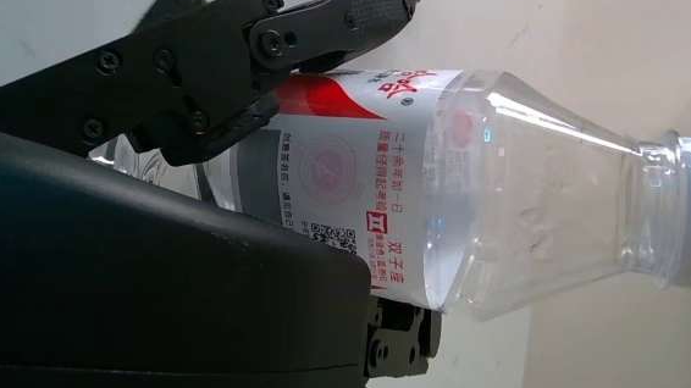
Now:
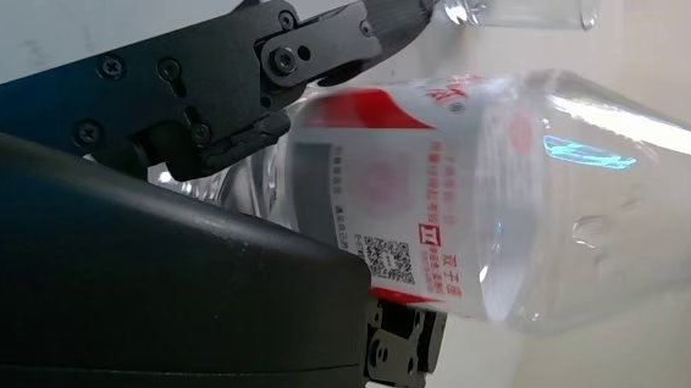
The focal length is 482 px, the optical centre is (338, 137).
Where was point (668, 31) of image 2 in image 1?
out of view
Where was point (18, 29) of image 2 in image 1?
out of view
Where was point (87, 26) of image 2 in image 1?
[18, 32]
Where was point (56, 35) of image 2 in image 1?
out of view
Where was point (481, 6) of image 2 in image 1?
out of view
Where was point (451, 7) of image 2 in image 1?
out of view
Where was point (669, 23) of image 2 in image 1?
out of view
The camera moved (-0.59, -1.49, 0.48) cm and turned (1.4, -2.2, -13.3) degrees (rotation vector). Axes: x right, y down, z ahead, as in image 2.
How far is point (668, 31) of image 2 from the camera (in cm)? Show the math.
In image 1: out of view, so can't triangulate
Depth ≈ 72.3 cm
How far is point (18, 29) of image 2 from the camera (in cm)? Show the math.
In image 1: out of view, so can't triangulate
Depth ≈ 12.4 cm
